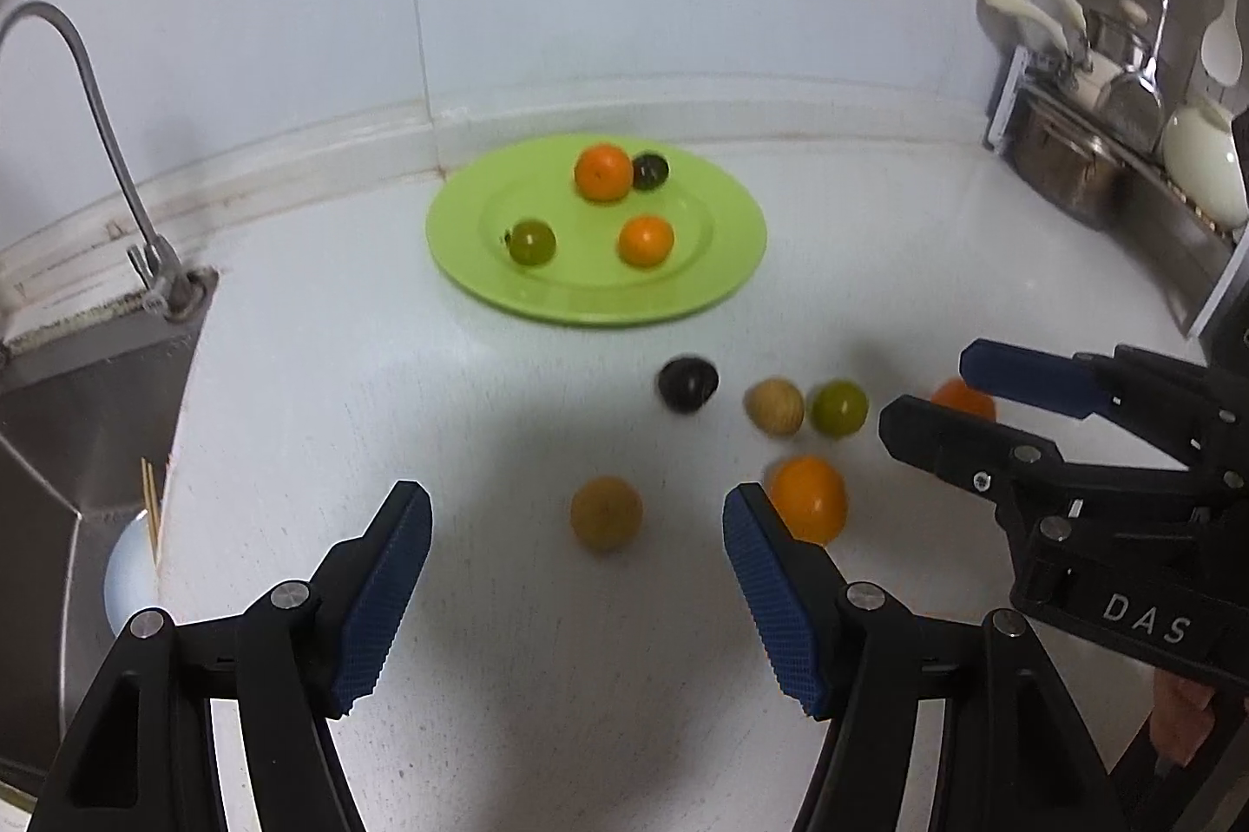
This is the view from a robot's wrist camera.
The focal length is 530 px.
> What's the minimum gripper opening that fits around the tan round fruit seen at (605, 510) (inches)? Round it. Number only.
1
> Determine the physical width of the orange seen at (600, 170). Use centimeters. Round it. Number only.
4
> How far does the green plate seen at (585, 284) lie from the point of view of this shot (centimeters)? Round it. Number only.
30
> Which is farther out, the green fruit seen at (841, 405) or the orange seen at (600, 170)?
orange
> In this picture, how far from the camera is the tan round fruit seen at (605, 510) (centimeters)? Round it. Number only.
19
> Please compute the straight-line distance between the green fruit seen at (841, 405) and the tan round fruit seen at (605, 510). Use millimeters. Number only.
121
